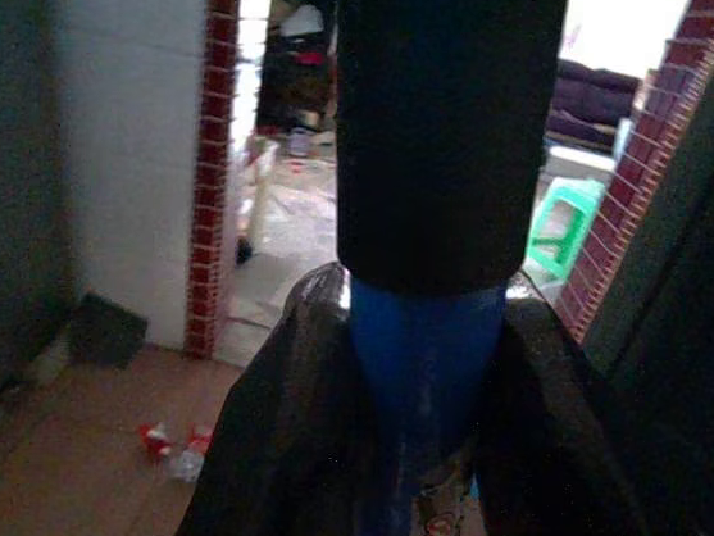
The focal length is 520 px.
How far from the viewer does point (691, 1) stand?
3.465 ft

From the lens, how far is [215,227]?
1151 mm

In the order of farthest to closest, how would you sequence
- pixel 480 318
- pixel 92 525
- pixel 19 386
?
pixel 19 386
pixel 92 525
pixel 480 318

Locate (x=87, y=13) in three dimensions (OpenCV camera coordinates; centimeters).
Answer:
(-51.9, -49.1, 99.5)

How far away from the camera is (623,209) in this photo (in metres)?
1.159

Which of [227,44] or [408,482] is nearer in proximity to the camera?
[408,482]

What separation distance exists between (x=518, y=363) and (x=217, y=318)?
129.3 cm

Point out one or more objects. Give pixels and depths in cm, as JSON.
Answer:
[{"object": "blue broom handle", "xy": [421, 375], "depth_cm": 6.7}]

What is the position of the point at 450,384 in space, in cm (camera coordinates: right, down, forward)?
(1.2, 1.5, 6.9)

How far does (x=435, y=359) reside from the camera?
0.066 metres

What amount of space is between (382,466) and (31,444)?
3.876 ft

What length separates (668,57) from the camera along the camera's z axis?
1.106 m

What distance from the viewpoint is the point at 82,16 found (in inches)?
39.29

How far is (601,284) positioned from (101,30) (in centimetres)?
117.6

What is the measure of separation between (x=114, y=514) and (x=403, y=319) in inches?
42.23

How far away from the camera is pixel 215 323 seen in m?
1.299

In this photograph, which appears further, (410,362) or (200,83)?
(200,83)

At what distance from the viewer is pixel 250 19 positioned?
102.7cm
